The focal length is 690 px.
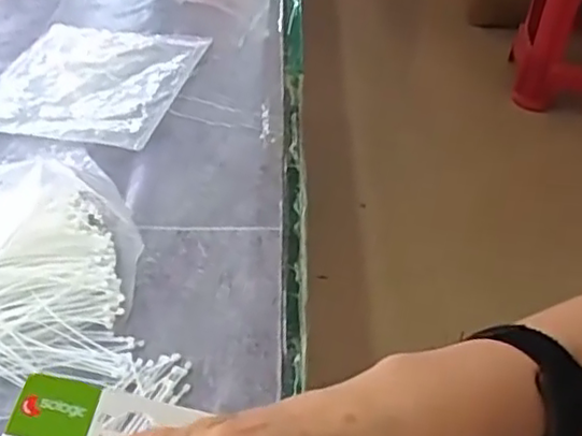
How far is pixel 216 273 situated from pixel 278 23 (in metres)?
0.42

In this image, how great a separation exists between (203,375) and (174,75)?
38.6 centimetres

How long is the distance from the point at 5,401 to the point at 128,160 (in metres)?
0.26

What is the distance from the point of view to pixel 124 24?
845 millimetres

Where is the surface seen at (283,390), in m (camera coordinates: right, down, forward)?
(-0.005, 0.112, 0.448)

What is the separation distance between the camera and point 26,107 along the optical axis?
2.219 ft

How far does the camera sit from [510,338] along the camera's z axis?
31.1 centimetres

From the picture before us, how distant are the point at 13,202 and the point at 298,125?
0.27 m

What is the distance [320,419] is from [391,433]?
2.6cm

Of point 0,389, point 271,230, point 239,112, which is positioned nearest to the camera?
point 0,389

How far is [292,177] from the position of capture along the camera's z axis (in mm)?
607

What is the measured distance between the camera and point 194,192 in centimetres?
59.4

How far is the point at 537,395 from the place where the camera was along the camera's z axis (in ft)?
0.94

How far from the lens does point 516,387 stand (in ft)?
0.94

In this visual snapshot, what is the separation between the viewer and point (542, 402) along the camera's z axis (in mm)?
285

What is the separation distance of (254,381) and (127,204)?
8.08 inches

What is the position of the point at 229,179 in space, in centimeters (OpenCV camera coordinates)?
(-5.4, -3.4, 60.4)

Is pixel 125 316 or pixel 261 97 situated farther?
pixel 261 97

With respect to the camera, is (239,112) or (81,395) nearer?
(81,395)

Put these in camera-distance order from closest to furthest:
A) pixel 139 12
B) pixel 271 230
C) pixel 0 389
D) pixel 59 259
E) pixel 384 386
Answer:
pixel 384 386 → pixel 0 389 → pixel 59 259 → pixel 271 230 → pixel 139 12

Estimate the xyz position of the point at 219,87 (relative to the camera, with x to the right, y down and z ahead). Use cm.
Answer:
(-7.6, -13.9, 73.0)

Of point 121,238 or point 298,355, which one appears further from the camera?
point 121,238

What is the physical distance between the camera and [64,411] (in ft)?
0.93
